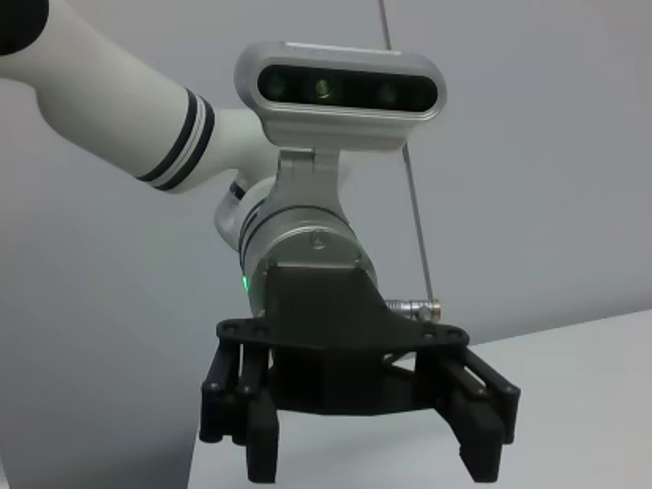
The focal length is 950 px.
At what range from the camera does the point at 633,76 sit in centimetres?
84.2

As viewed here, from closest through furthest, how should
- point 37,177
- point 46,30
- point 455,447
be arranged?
point 46,30 < point 455,447 < point 37,177

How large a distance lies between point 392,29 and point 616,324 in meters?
0.326

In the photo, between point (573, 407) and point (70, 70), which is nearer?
point (70, 70)

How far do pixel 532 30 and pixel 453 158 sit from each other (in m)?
0.126

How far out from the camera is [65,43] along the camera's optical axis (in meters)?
0.446

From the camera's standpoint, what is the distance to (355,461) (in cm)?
65.8

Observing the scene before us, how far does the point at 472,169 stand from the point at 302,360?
1.697 feet

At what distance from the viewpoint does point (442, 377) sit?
0.371 metres

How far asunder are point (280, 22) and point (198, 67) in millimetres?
78

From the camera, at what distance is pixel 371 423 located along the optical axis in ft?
2.364

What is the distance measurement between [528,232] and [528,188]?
0.131ft

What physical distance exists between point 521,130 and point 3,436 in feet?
1.729

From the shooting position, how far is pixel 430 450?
65.7 centimetres

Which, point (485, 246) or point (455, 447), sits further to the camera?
point (485, 246)

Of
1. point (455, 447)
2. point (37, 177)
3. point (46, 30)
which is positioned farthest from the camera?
point (37, 177)

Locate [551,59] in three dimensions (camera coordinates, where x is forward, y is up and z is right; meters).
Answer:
(0.832, 0.160, 0.195)

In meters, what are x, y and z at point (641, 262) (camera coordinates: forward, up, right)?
(0.873, -0.017, 0.288)

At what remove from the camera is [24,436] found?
0.842 meters

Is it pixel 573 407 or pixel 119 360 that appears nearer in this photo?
pixel 573 407

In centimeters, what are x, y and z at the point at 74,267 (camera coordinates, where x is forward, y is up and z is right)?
(81.7, -2.0, -21.4)

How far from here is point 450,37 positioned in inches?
32.30

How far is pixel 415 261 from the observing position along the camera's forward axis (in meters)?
0.853
